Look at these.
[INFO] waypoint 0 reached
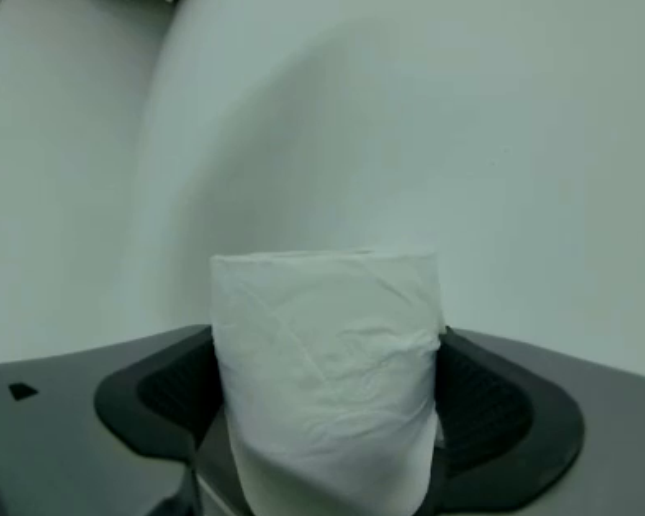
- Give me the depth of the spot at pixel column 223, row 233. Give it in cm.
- 26.4 cm
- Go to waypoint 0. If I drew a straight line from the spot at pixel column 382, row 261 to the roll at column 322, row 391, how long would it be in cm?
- 3.9 cm
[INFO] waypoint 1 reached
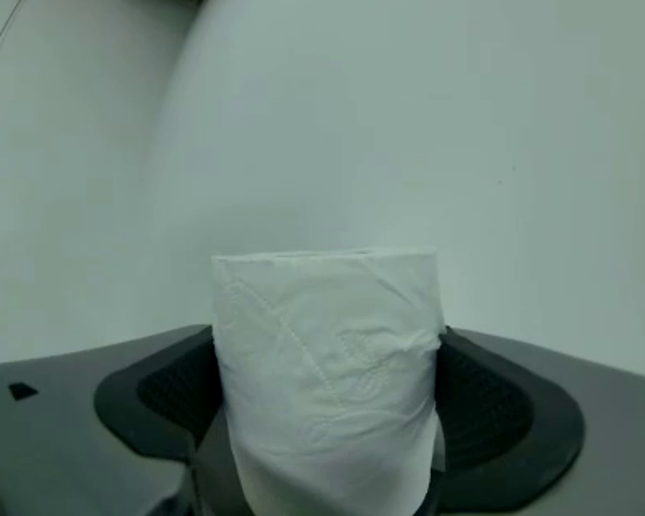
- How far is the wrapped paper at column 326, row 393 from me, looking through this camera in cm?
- 6.7 cm
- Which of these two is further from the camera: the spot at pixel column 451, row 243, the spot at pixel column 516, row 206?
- The spot at pixel column 451, row 243
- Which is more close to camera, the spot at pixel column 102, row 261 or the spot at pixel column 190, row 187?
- The spot at pixel column 190, row 187
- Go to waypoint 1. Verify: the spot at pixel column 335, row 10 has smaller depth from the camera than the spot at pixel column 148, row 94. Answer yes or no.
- Yes
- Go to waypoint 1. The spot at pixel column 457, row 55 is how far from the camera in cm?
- 10.0 cm
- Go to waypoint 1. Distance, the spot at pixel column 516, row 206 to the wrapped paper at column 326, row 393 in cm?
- 10.4 cm
